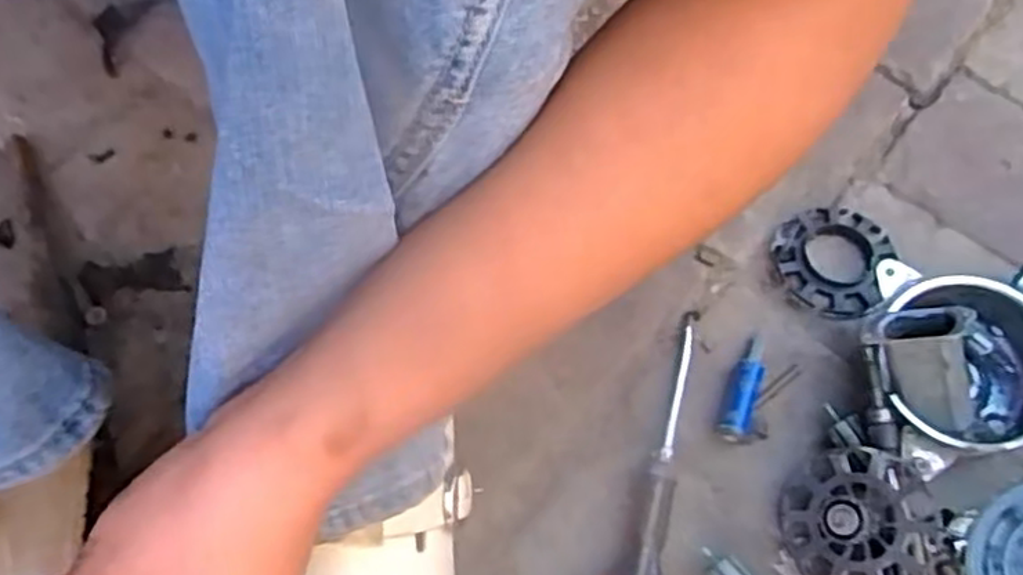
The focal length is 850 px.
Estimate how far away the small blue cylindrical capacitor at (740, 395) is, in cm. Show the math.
Edges: (752, 336), (737, 443)
Physical size ≈ 6.4 cm
Apparent size = √((752 - 737)² + (443 - 336)²) = 108 px
Distance = focal length × physical size / apparent size = 850 × 6.4 / 108 = 50.4 cm
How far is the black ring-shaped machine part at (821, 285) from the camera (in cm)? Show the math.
Edges: (768, 257), (896, 257)
Physical size ≈ 8.2 cm
Apparent size = 896 - 768 = 128 px
Distance = focal length × physical size / apparent size = 850 × 8.2 / 128 = 54.5 cm
